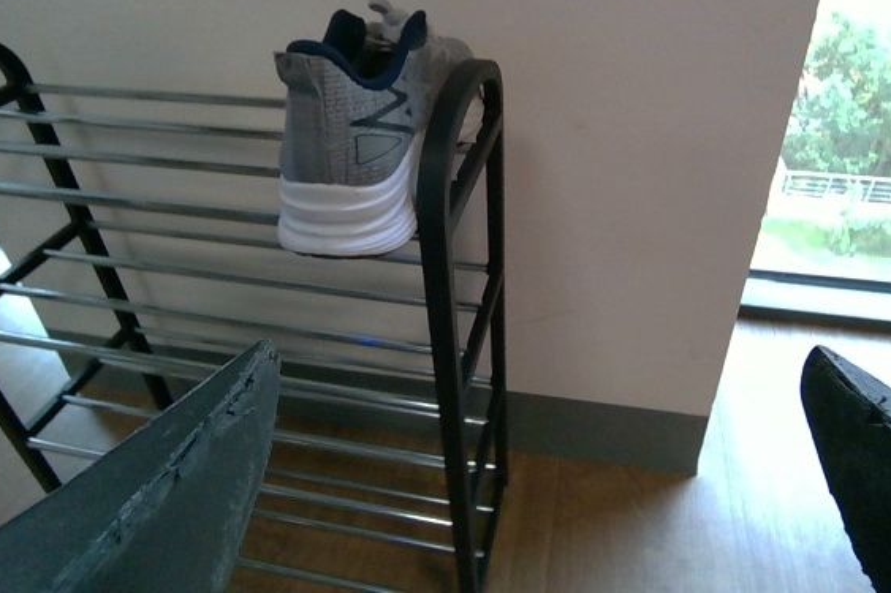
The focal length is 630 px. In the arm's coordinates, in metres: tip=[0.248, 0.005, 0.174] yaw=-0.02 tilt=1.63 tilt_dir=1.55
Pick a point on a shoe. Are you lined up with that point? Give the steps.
Shoe: at (355, 160)
Where the gripper would land, going straight down: below the image
Offset right in the image ≈ -0.081 m
Offset up in the image ≈ 0.228 m
Image right, in the arm's axes = (cos(yaw), sin(yaw)) = (cos(-0.02), sin(-0.02)) = (1.000, -0.020)
Image up, in the arm's axes = (-sin(yaw), cos(yaw)) = (0.020, 1.000)
Move = offset right · image right + offset up · image up = -0.081 · (1.000, -0.020) + 0.228 · (0.020, 1.000) = (-0.076, 0.230) m
New position = tip + move = (0.248, 0.005) + (-0.076, 0.230) = (0.172, 0.235) m
Distance to move = √((-0.076)² + 0.230²) = 0.242 m
Lined up (within 0.02 m)? 0.242 ≥ 0.02, so no
